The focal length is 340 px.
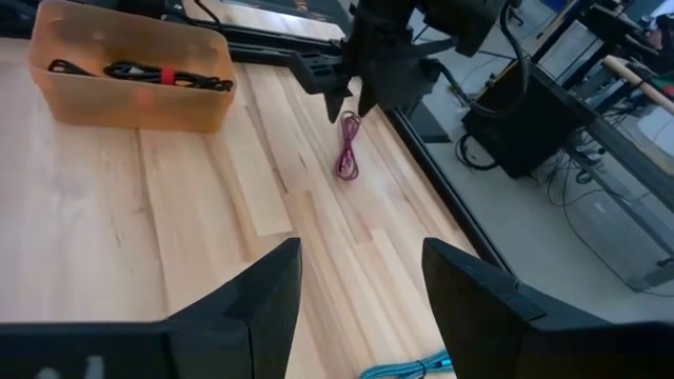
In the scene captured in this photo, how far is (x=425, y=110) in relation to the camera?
251.1 centimetres

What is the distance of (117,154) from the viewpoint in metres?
0.349

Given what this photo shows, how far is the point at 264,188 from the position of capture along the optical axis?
15.63 inches

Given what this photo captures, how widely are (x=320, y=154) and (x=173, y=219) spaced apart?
214 millimetres

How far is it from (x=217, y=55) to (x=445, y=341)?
1.510 feet

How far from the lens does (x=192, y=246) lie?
1.054 feet

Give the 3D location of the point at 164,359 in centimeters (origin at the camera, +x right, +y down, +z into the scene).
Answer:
(-1.8, 1.8, 3.6)

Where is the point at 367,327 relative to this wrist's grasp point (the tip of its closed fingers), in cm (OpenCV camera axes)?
(2.3, 11.7, 23.2)

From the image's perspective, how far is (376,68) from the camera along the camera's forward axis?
0.360 meters

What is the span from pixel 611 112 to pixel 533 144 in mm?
662

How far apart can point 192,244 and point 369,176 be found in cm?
25.7

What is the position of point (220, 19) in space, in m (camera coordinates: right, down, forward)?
(-0.195, -0.299, 0.587)

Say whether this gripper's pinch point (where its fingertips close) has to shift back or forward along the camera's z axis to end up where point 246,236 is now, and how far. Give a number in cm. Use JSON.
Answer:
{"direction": "forward", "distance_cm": 24.1}

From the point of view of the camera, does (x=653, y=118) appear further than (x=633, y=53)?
Yes

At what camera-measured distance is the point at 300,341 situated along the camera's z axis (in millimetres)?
306

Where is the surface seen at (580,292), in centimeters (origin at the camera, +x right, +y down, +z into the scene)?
(137.8, 55.6, 188.7)

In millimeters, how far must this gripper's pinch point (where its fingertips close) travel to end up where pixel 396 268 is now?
308

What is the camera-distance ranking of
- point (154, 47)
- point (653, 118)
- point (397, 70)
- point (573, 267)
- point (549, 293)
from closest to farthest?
point (397, 70) < point (154, 47) < point (549, 293) < point (573, 267) < point (653, 118)

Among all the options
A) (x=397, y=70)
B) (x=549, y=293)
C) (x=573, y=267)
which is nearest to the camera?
(x=397, y=70)

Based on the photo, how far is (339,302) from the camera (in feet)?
1.135

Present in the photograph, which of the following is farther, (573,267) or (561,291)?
(573,267)

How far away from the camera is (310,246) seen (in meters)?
0.373

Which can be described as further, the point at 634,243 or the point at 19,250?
the point at 634,243

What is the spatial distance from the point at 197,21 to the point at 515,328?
0.591 meters

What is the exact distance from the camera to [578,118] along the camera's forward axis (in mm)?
2016

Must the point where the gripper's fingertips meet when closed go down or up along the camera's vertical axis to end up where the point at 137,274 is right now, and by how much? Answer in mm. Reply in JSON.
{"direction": "down", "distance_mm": 51}

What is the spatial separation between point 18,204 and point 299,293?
0.317 metres
